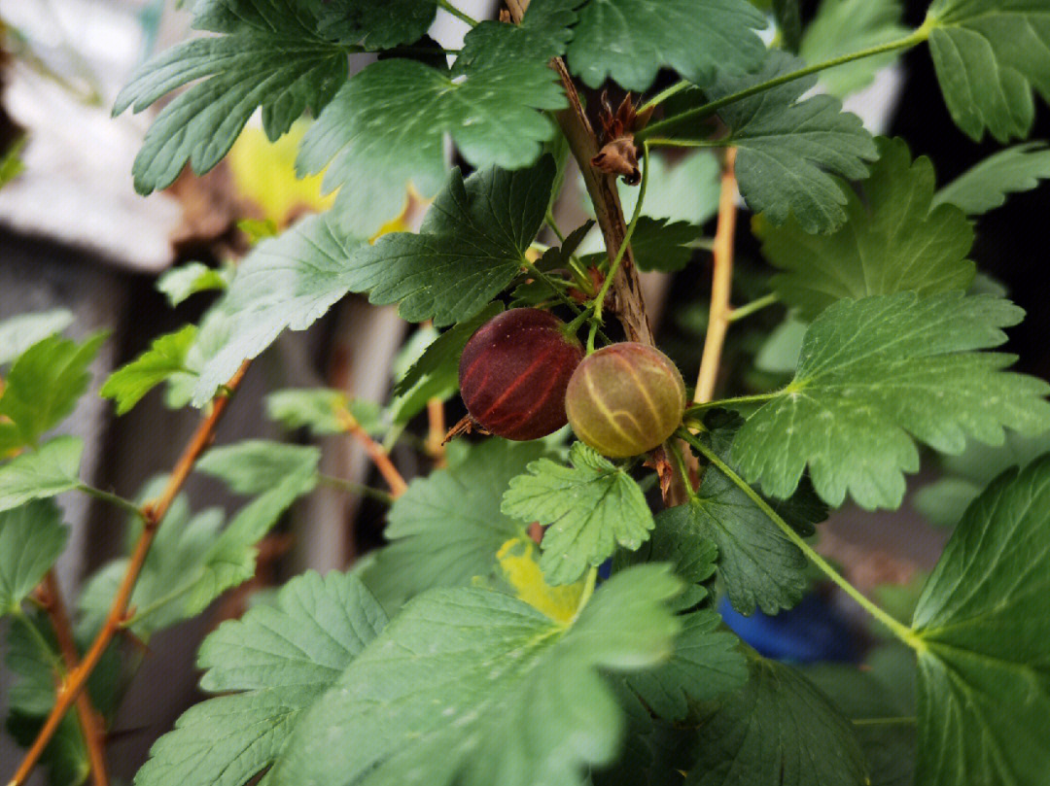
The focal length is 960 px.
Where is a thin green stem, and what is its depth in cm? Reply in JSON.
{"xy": [786, 79], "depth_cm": 12.1}
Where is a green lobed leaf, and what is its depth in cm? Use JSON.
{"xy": [422, 130], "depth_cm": 10.5}
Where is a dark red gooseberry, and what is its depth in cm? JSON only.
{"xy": [519, 374], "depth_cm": 12.3}
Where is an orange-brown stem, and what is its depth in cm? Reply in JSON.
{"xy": [720, 284], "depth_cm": 18.8}
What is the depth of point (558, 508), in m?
0.117
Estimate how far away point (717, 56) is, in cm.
10.6
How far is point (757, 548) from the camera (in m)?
0.124
